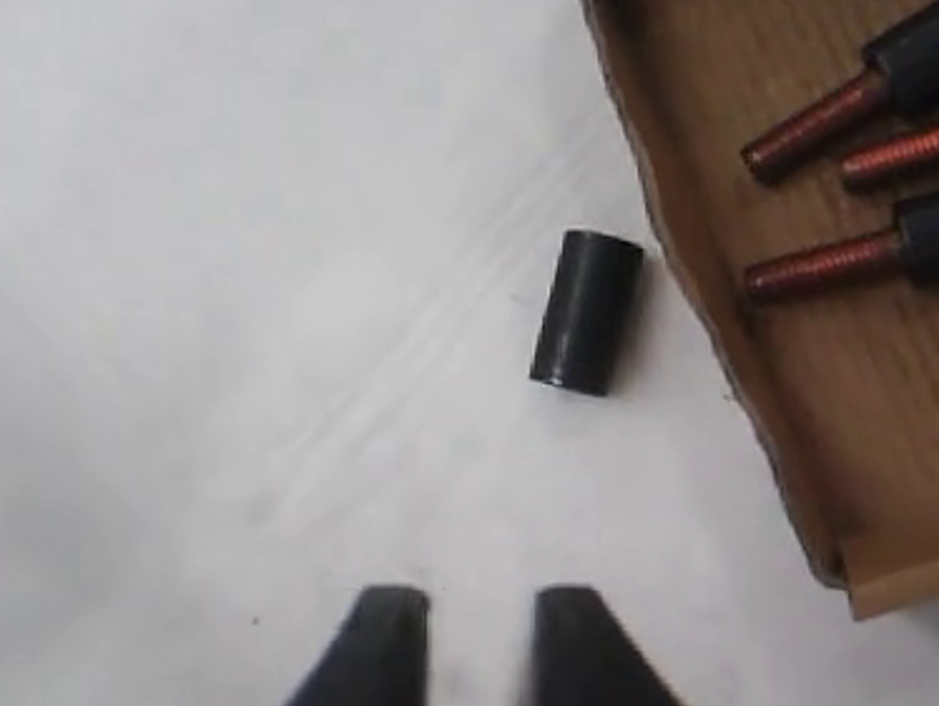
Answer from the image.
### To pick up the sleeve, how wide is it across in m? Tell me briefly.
For the sleeve, the width is 0.019 m.

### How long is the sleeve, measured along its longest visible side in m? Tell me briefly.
The real-world length of the sleeve comes to approximately 0.035 m.

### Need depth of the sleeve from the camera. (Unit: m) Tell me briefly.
From the lens, the sleeve is about 0.260 m away.

